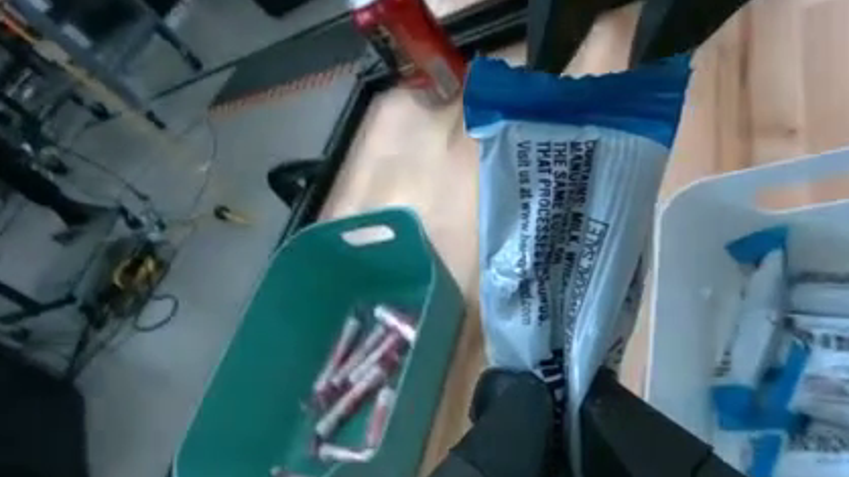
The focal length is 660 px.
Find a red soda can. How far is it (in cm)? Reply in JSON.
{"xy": [395, 19], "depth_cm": 58.2}
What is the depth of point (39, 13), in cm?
342.6
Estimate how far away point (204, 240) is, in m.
2.869
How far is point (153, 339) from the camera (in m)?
2.593
